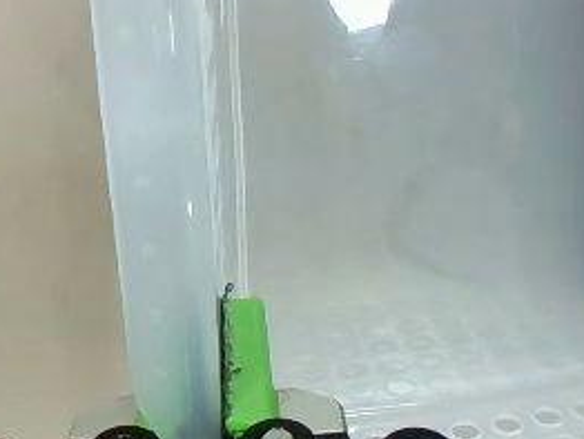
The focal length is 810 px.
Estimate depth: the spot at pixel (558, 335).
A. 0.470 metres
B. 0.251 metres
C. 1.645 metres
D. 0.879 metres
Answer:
B.
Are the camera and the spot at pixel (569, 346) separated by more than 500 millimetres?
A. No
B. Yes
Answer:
A.
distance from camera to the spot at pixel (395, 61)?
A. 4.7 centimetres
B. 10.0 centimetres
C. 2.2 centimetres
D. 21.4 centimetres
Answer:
D.
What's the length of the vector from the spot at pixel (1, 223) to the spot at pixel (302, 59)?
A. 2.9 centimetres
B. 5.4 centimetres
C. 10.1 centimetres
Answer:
C.
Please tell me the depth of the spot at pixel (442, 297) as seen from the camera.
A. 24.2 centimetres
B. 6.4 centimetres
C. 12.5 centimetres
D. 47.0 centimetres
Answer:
A.
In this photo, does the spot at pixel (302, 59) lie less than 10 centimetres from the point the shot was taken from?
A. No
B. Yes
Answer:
A.
